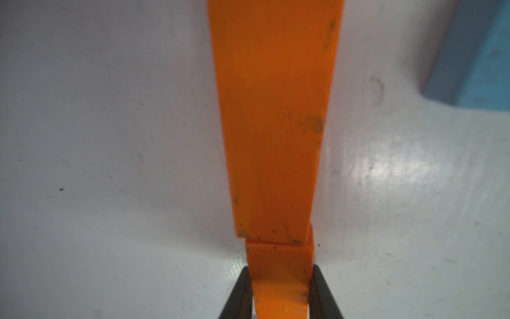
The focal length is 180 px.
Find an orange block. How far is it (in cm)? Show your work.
Pixel: (280, 281)
Endpoints: (251, 280), (312, 272)
Size in pixels = √((312 - 251)² + (280 - 272)²) = 62 px
Real size ≈ 2.7 cm
Depth = focal length × real size / size in pixels = 180 × 2.7 / 62 = 7.8 cm
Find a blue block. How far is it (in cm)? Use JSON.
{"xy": [475, 69], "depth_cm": 4.1}
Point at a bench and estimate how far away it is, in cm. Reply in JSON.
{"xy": [110, 165], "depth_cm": 7.8}
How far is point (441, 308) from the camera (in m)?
0.097
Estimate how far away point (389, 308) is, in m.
0.104
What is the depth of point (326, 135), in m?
0.061
